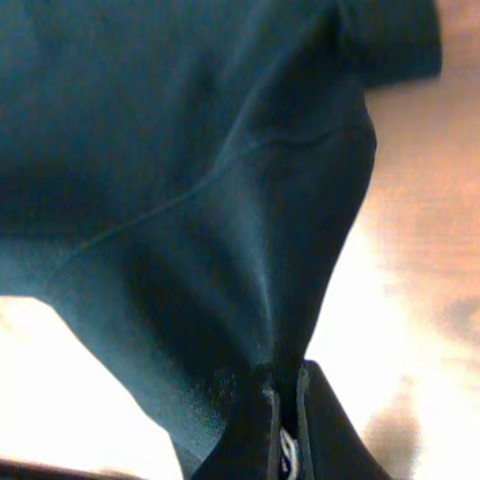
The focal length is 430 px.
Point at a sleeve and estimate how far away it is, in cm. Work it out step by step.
Location: (391, 27)
Edges: (342, 43), (440, 43)
Apparent span = 440 - 342 = 98 px
Real span ~ 7.0 cm
Distance from the camera = focal length * real span / apparent span = 430 * 7.0 / 98 = 30.7 cm
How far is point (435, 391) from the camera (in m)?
0.348
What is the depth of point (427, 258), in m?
0.333
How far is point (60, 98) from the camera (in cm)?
33.1
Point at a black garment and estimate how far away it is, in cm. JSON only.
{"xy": [119, 146], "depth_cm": 33.0}
